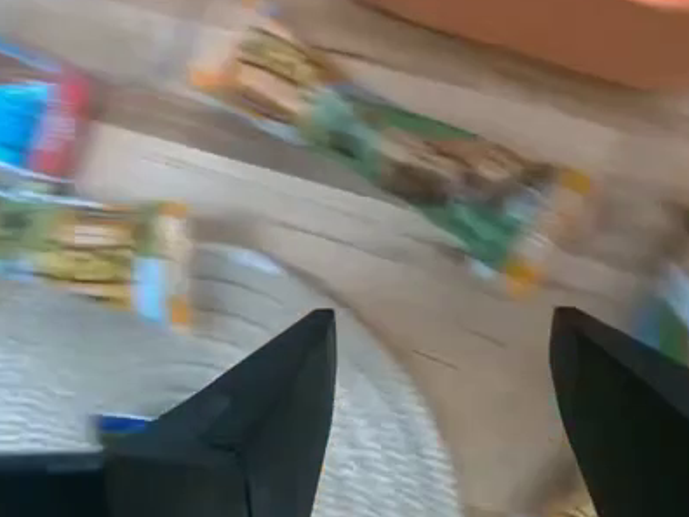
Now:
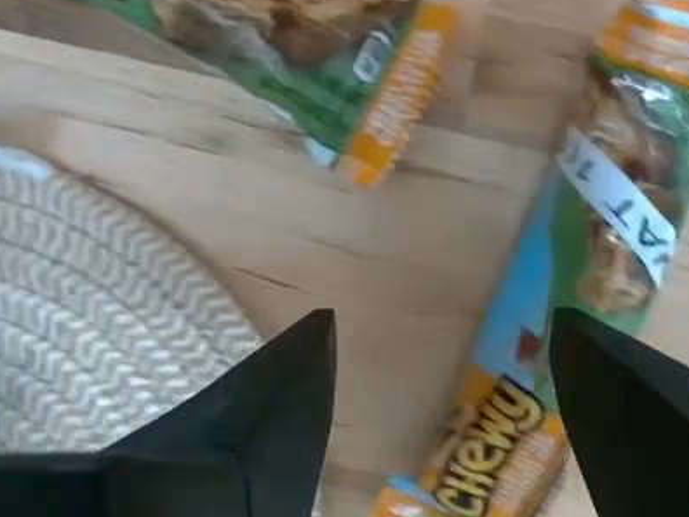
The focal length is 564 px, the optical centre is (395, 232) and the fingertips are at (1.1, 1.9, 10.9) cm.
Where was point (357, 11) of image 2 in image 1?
[519, 174]
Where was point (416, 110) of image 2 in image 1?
[553, 242]
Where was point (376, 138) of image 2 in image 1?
[524, 261]
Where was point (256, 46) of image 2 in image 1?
[448, 196]
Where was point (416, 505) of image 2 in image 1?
out of view
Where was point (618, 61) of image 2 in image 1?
out of view
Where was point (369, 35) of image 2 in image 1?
[525, 190]
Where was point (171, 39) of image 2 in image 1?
[381, 185]
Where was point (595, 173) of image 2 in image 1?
[688, 296]
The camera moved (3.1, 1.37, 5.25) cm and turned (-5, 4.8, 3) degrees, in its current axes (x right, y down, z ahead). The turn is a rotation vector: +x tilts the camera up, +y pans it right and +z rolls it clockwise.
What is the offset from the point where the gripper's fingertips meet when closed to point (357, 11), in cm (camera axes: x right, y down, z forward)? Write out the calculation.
In image 1: (519, 174)
Lens distortion: small
Without the rotation = (519, 174) rotated by (5, -4.8, -3) degrees = (467, 120)
Shift in x = 467 - 357 = 110 px
Pixels from centre = 467 - 395 = 72 px
Depth = (focal length * move right - pixels from centre * move ahead) / shift = (564 * 3.1 - 72 * 5.25) / 110 = (1748.4 - 378) / 110 = 1370.4 / 110 = 12.5 cm
Right of the camera = (x - centre x) * depth / focal length = (357 - 395) * 12.5 / 564 = -0.8 cm
Down from the camera = (y - centre y) * depth / focal length = (11 - 232) * 12.5 / 564 = -4.9 cm
Offset = (right, down, depth) - fingertips = (-0.8, -4.9, 12.5) - (1.1, 1.9, 10.9) = (-1.9, -6.8, 1.6) cm
Between the fingers? no
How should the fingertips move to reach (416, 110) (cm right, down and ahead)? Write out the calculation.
In image 1: (553, 242)
Lens distortion: small
Without the rotation = (553, 242) rotated by (5, -4.8, -3) degrees = (502, 186)
Shift in x = 502 - 416 = 86 px
Pixels from centre = 502 - 395 = 107 px
Depth = (focal length * move right - pixels from centre * move ahead) / shift = (564 * 3.1 - 107 * 5.25) / 86 = (1748.4 - 561.75) / 86 = 1186.65 / 86 = 13.8 cm
Right of the camera = (x - centre x) * depth / focal length = (416 - 395) * 13.8 / 564 = 0.5 cm
Down from the camera = (y - centre y) * depth / focal length = (110 - 232) * 13.8 / 564 = -3.0 cm
Offset = (right, down, depth) - fingertips = (0.5, -3.0, 13.8) - (1.1, 1.9, 10.9) = (-0.6, -4.9, 2.9) cm
Between the fingers? no
